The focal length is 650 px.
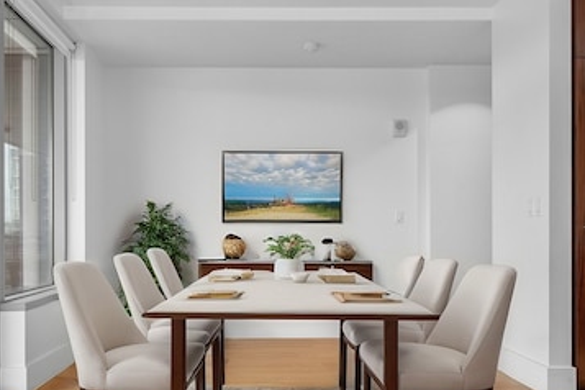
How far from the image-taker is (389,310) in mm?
2222

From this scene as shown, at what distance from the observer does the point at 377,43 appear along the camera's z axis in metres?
5.51

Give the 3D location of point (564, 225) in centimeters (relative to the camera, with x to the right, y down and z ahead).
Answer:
(165, 19, 405)

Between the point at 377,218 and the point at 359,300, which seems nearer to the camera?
the point at 359,300

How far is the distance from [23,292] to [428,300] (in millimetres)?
2722

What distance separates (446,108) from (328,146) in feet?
3.76

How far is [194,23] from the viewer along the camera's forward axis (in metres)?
4.96

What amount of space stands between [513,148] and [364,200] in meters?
1.99

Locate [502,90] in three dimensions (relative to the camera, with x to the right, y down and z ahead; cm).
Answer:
(148, -73, 479)

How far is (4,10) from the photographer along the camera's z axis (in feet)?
13.3

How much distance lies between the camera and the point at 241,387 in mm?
4082

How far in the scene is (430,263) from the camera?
3643 mm

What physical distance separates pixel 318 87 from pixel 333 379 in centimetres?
303

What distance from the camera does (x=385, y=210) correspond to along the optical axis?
634cm

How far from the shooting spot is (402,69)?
253 inches

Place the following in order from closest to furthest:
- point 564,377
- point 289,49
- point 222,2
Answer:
point 564,377 < point 222,2 < point 289,49

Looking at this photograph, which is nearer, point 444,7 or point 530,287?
point 530,287

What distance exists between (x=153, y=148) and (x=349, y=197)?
1954 mm

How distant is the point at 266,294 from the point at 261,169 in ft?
11.8

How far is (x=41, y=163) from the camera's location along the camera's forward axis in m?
4.80

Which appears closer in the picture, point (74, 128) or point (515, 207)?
point (515, 207)

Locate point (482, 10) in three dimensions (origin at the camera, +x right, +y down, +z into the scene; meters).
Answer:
(1.40, -1.35, 5.03)

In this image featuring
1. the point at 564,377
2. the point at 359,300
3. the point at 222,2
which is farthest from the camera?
the point at 222,2
